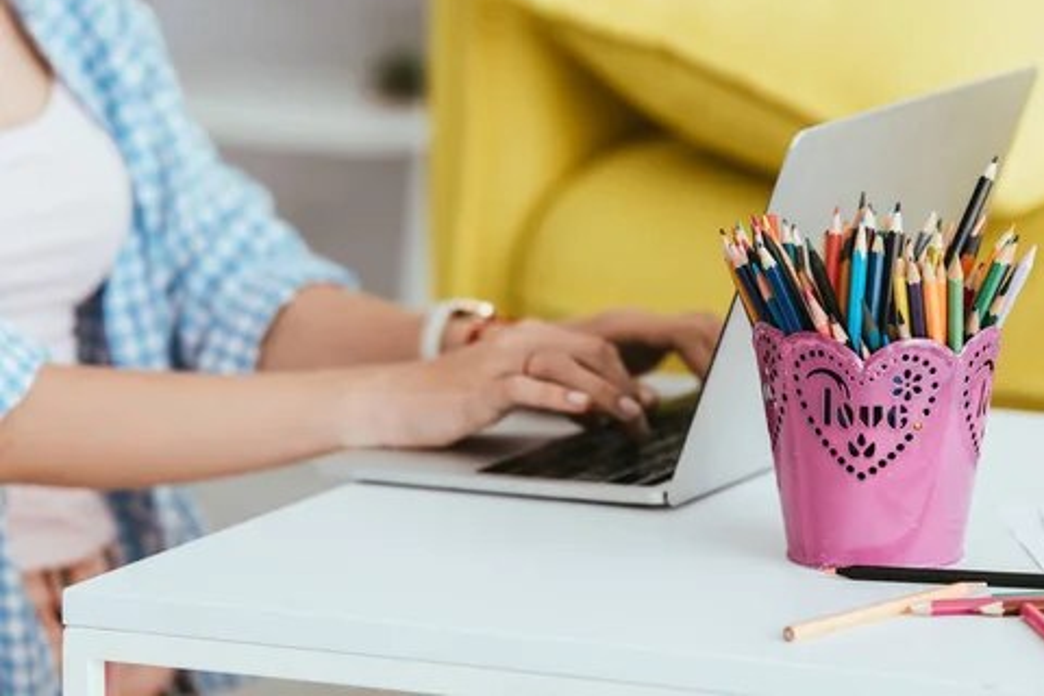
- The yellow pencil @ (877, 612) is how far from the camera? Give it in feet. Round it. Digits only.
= 4
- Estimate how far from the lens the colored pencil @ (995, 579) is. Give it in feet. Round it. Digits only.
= 5
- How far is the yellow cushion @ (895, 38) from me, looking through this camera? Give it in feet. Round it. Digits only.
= 8
